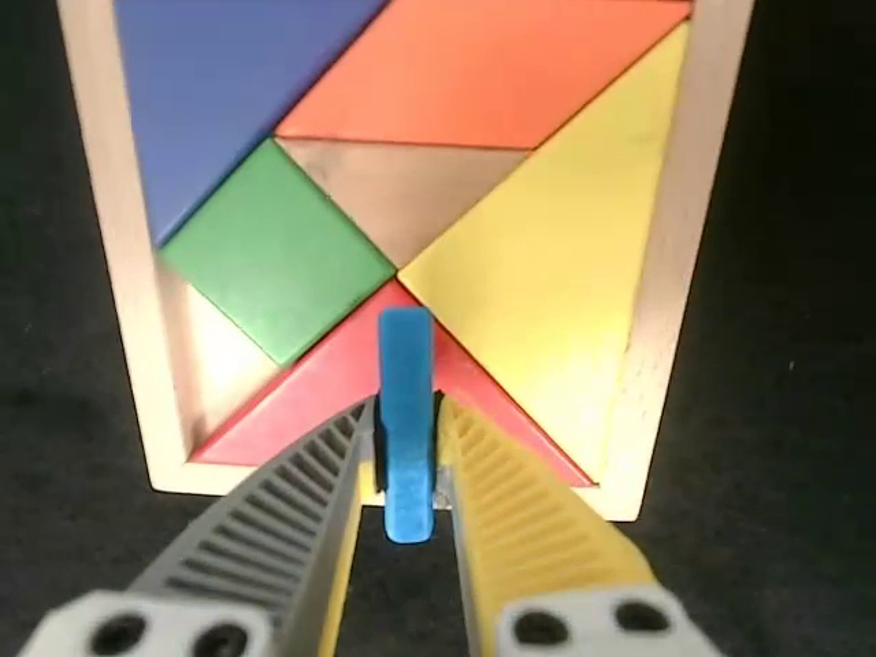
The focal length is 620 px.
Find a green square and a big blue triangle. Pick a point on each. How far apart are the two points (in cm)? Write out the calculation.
Green square: pixel (274, 255), depth ≈ 13.4 cm
Big blue triangle: pixel (207, 97), depth ≈ 12.0 cm
Offset across the image ≈ 3.0 cm
Depth offset = 13.4 − 12.0 = 1.4 cm
Total distance = √(offset across the image² + depth offset²) = √(3.0² + 1.4²) = 3.3 cm
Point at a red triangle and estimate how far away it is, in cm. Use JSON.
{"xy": [308, 398], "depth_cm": 14.8}
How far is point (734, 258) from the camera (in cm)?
12.9
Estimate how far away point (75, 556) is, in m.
0.178
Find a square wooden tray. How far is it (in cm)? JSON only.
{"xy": [657, 314], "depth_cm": 13.3}
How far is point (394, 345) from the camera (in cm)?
11.4
